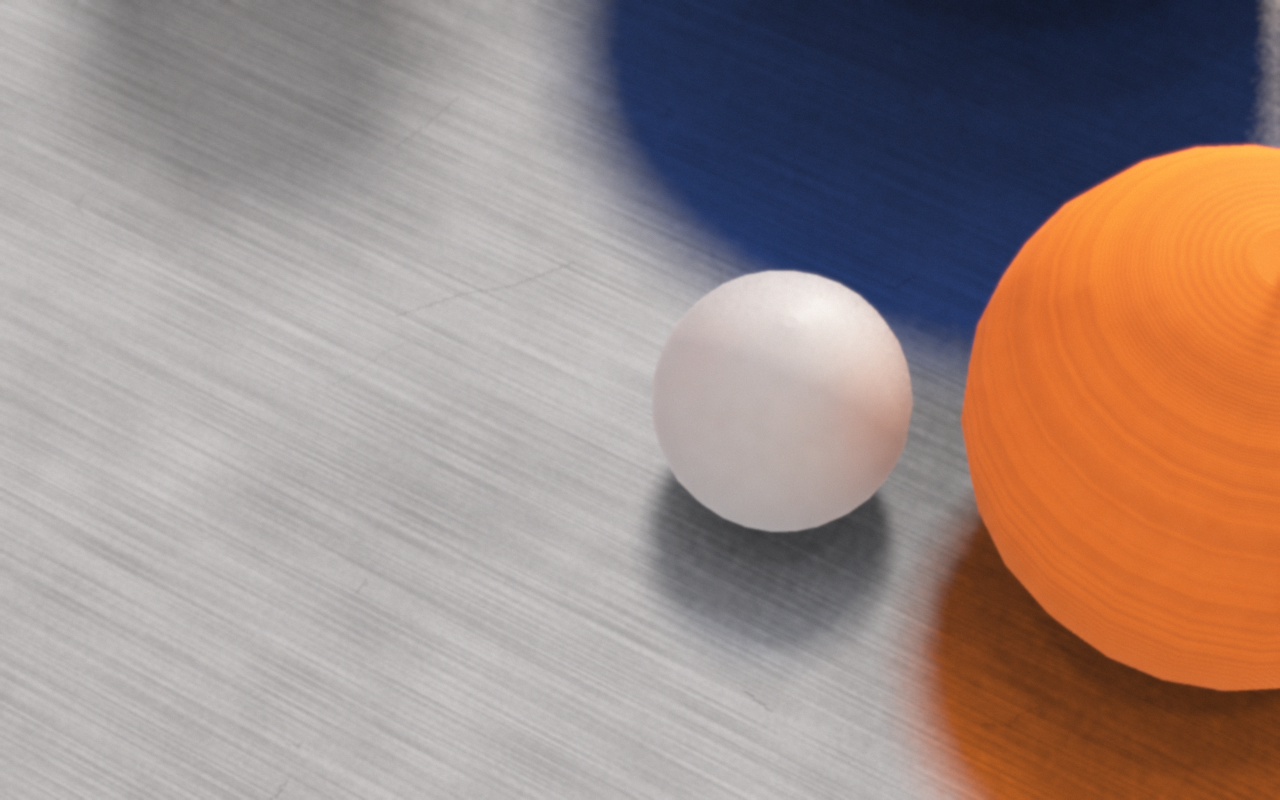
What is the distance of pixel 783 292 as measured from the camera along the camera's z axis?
0.383 meters

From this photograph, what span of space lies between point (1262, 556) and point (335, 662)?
13.8cm

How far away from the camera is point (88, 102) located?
0.454 m

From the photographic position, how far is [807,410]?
0.375m

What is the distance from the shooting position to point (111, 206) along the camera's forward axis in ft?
1.443

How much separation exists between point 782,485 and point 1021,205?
92 millimetres

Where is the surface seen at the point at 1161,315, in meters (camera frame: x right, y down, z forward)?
(0.069, -0.011, 0.343)

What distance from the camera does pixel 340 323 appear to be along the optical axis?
0.426 meters

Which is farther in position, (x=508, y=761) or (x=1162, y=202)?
(x=508, y=761)

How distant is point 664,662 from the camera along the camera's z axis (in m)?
0.390

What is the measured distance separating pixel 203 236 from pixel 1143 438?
0.568 ft

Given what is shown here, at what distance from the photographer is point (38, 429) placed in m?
0.413

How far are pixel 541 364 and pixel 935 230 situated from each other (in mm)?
73

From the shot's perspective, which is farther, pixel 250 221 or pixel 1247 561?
pixel 250 221

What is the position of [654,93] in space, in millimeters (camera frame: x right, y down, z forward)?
(3, -54, 458)

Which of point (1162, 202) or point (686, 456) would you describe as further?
point (686, 456)

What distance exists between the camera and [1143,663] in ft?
1.194
